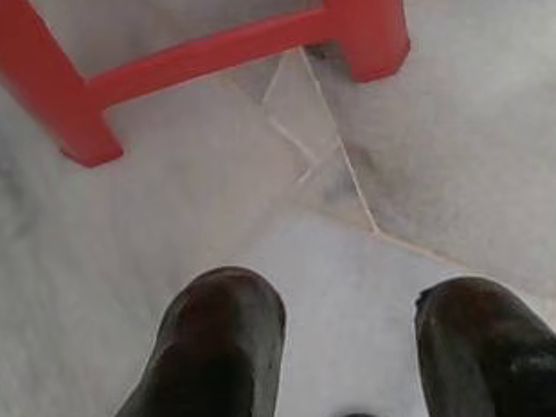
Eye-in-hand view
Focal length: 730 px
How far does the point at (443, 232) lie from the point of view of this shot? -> About 25.7 in.
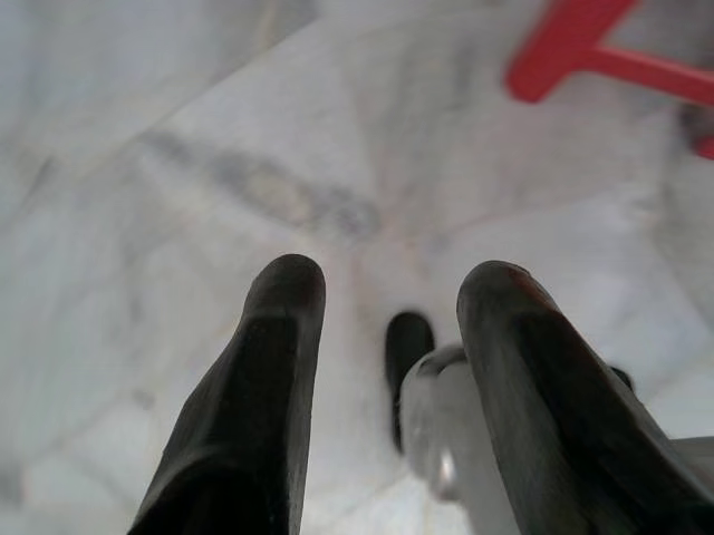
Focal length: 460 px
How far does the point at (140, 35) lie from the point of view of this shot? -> About 29.4 in.
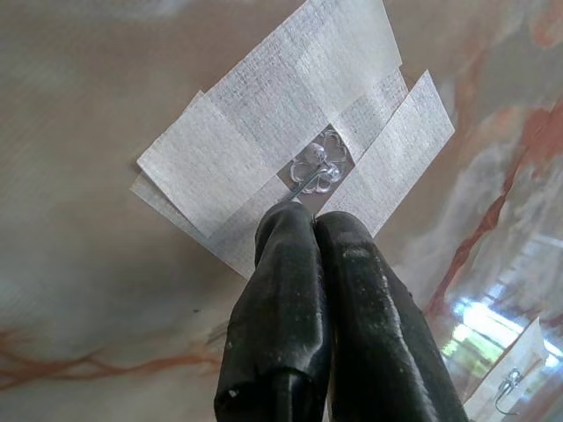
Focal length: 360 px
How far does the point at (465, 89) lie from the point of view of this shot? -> About 5.5 in.
